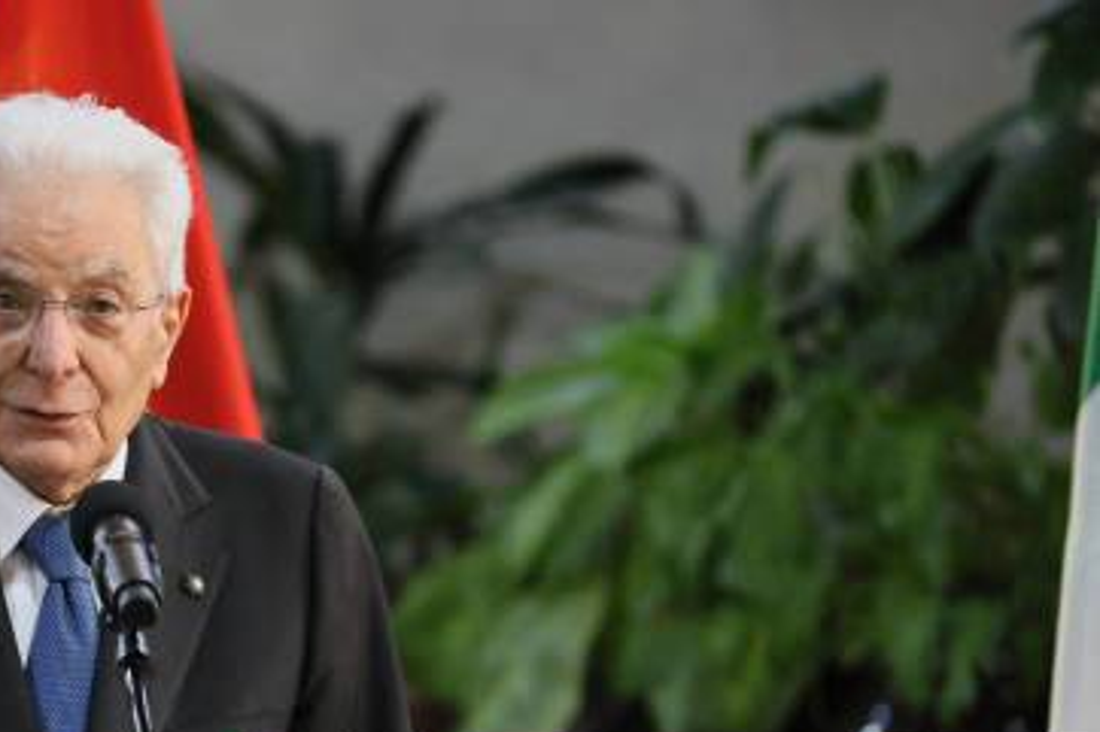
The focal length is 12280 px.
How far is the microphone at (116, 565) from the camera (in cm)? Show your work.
Edge pixels: (92, 485), (145, 629)
Physical span parallel to the image plane: about 9.1 cm
Apparent span = sqrt((145 - 92)^2 + (629 - 485)^2) = 153 px
Distance = focal length * physical span / apparent span = 12280 * 9.1 / 153 = 730.4 cm
